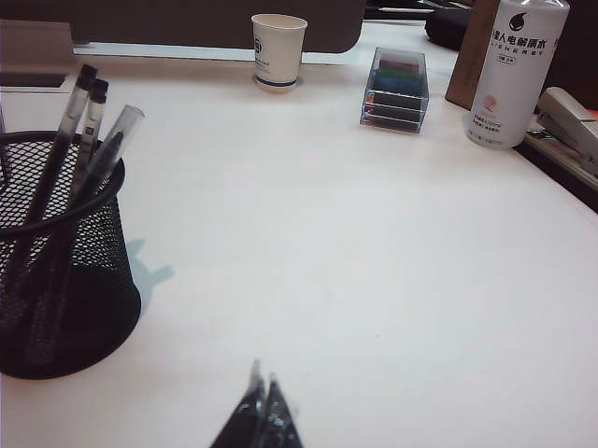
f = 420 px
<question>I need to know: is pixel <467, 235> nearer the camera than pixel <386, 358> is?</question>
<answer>Nope.</answer>
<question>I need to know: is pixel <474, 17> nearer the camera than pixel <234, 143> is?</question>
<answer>Nope.</answer>
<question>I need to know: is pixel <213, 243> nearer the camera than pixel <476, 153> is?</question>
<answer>Yep.</answer>
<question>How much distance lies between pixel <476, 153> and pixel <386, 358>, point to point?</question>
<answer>321 millimetres.</answer>
